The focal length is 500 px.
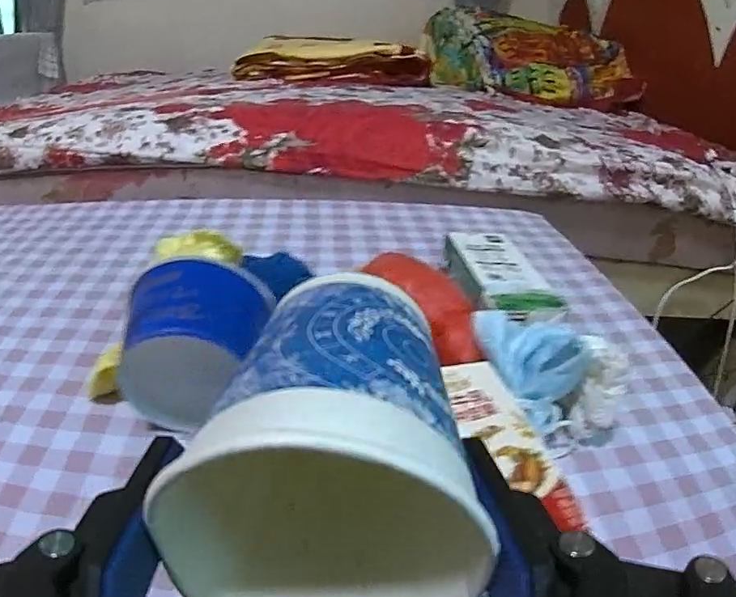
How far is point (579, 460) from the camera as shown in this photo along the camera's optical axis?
236 millimetres

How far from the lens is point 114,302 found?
13.60 inches

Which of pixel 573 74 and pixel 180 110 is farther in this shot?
pixel 573 74

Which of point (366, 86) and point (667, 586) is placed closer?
point (667, 586)

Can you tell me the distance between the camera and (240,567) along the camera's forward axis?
0.309 ft

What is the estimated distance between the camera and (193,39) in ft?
5.995

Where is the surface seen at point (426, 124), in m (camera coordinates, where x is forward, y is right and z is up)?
(0.627, 0.080, 0.230)

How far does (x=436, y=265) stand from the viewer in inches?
17.19

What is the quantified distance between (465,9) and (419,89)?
0.704 metres

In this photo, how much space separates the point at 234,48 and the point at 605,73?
146.7 cm

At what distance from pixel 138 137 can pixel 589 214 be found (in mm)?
614

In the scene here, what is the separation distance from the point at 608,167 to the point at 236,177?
49.9 cm

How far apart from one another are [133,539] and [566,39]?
5.362ft

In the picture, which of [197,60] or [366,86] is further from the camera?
[197,60]

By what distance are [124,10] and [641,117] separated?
2036mm

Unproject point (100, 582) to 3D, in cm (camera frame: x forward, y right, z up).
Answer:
(6.0, -4.1, -4.5)

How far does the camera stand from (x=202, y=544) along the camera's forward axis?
0.290ft

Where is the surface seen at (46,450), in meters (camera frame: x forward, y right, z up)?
(0.210, -0.166, -0.079)

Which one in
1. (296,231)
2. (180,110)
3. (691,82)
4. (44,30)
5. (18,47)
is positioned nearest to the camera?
(296,231)

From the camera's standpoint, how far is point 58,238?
17.37 inches

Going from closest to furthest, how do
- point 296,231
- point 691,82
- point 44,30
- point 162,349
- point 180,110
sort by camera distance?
point 162,349 < point 296,231 < point 180,110 < point 691,82 < point 44,30

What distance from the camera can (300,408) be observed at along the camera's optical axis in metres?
0.078

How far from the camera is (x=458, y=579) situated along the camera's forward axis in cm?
8.7
